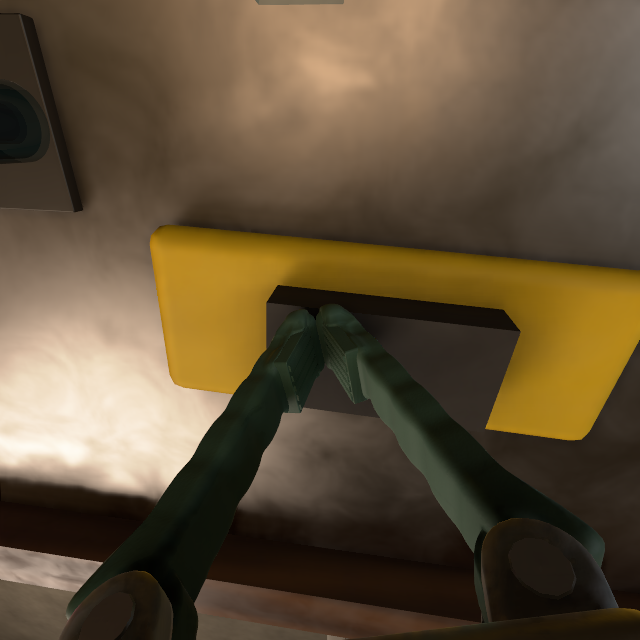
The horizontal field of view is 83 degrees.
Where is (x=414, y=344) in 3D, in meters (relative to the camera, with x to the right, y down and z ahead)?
(0.046, 0.012, 0.173)

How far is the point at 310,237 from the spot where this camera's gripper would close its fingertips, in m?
0.060

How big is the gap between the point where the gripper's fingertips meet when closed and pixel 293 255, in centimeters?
4.5

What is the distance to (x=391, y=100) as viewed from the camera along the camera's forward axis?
6.63 inches

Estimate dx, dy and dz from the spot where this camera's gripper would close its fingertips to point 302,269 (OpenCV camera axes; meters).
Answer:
(-0.009, -0.034, 0.012)

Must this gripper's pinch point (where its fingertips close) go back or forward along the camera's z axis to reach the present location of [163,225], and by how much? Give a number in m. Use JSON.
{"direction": "forward", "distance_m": 0.022}

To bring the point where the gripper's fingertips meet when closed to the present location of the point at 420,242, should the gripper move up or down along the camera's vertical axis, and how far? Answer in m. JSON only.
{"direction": "up", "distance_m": 0.050}

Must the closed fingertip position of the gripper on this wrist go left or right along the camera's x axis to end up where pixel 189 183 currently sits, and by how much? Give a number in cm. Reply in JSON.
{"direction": "left", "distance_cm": 7.2}

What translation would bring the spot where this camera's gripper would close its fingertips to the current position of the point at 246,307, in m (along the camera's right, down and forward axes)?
(-0.042, -0.015, 0.026)

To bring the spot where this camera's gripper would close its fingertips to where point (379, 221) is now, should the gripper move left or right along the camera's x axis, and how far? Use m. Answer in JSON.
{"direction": "right", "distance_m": 0.032}

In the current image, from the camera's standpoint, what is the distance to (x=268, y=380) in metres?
0.133

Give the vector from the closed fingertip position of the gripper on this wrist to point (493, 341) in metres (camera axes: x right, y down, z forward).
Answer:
(0.081, 0.003, -0.010)

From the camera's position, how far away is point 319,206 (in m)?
0.194

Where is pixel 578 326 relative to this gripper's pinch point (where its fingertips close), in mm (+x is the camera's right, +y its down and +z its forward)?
(132, -4, 7)

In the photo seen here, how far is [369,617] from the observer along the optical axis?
299 mm

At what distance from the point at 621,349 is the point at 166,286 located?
0.811 ft

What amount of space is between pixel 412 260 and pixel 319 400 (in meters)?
0.089

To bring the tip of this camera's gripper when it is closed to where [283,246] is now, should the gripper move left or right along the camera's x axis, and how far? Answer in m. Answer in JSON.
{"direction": "left", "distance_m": 0.019}

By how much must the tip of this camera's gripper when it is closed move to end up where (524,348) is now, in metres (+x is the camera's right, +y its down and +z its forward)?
(0.110, 0.008, 0.016)

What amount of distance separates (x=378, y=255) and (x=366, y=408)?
0.269 ft
